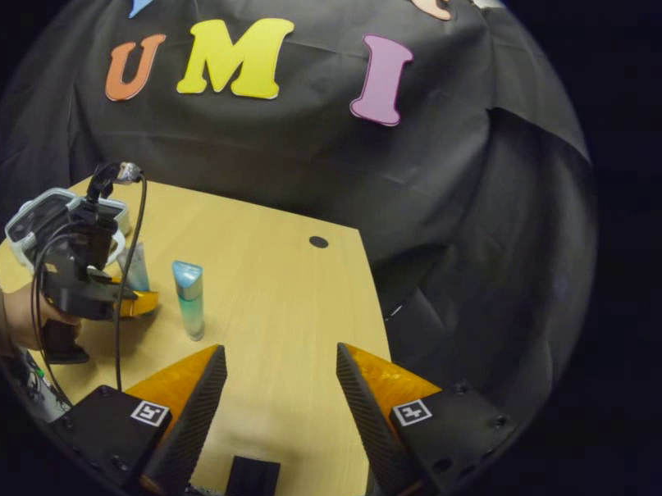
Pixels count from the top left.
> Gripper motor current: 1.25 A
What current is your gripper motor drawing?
1.25 A
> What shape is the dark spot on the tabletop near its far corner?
Round or oval
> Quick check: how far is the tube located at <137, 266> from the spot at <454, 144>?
89.2 centimetres.
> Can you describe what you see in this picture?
A fisheye view shows a gripper's fingers over a light wooden table with a teal tube standing on it, a second gripper at the left, and colorful letters on a black cloth behind.
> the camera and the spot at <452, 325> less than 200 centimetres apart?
Yes.
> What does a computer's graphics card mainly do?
It processes and produces the images shown on the screen.
